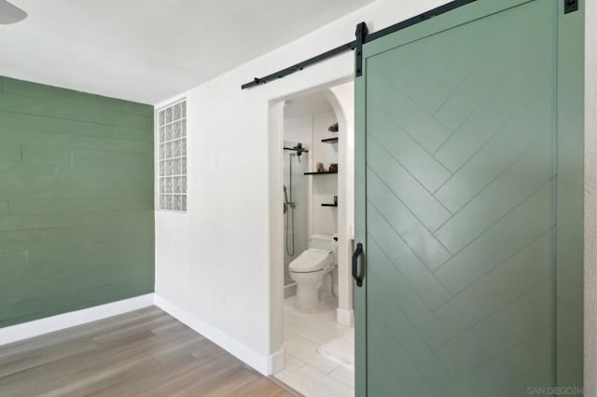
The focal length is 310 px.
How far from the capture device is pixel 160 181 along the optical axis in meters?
3.80

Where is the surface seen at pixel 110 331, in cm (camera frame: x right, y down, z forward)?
(-189, 134, 312)

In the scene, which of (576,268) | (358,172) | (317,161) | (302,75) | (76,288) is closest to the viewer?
(576,268)

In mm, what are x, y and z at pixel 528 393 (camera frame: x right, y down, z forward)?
(859, 730, 1158)

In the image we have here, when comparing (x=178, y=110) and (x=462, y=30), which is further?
(x=178, y=110)

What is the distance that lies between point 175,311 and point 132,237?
40.1 inches

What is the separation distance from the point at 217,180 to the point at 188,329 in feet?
5.17

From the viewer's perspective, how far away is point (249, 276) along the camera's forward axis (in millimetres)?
2541

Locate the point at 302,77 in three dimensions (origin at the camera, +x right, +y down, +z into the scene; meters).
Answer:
(0.03, -0.82, 2.11)

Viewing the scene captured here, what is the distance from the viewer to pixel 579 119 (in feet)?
3.50

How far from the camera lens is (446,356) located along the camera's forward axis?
4.44 feet

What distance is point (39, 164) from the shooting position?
3.03 meters

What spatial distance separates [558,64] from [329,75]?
115 cm

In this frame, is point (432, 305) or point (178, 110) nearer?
point (432, 305)

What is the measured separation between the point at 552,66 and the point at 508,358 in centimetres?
110

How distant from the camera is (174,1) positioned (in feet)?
5.60

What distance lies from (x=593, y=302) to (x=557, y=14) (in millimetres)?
1045

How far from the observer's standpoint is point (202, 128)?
10.0 feet

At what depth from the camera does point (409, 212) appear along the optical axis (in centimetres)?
148

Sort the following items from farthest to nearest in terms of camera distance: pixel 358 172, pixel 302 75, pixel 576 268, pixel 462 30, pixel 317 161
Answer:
pixel 317 161 → pixel 302 75 → pixel 358 172 → pixel 462 30 → pixel 576 268

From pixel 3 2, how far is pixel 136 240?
2.72 m

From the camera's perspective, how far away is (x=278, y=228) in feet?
8.04
